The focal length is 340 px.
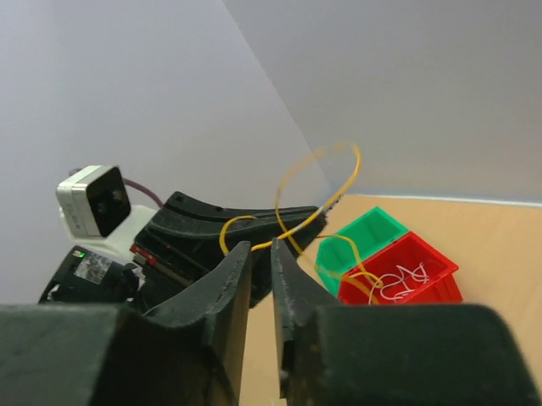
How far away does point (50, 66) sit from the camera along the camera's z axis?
1.932 ft

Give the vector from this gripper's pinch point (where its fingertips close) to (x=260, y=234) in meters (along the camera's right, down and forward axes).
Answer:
(-0.003, 0.001, 0.084)

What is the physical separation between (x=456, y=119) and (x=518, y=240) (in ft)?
0.74

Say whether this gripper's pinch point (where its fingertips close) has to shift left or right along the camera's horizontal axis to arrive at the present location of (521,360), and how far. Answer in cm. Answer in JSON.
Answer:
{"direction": "right", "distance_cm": 2.8}

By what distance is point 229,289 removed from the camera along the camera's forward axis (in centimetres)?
10.3

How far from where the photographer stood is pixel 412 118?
25.23 inches

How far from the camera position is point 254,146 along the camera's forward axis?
2.716ft

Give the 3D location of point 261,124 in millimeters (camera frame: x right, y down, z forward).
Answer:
(-28, -201, 833)

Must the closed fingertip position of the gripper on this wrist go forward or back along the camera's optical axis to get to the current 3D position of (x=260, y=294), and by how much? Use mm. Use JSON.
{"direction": "forward", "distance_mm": 96}

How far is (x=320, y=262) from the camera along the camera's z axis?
0.68 metres

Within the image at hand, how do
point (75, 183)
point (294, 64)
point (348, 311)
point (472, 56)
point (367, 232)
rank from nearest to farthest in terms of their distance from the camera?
point (348, 311) < point (75, 183) < point (472, 56) < point (367, 232) < point (294, 64)

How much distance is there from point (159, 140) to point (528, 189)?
70.2cm

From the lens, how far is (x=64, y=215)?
226 mm

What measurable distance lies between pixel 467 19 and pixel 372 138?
0.31 m

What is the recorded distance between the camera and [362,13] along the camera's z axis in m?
0.56

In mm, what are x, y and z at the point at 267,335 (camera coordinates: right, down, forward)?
(-11, 258, 662)

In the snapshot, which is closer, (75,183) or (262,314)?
(75,183)

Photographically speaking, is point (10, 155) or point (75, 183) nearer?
point (75, 183)

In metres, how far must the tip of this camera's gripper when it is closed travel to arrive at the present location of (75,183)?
0.15

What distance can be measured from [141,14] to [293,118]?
0.42 metres

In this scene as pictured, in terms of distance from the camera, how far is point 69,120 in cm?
61.1

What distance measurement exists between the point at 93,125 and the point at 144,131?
94 mm

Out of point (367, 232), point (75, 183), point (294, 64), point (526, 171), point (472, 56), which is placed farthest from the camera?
point (294, 64)

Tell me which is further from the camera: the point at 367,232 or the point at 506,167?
the point at 367,232

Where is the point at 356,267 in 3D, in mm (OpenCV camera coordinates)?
(141, 105, 567)

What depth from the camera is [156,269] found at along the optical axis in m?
0.23

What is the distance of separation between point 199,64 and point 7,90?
357 millimetres
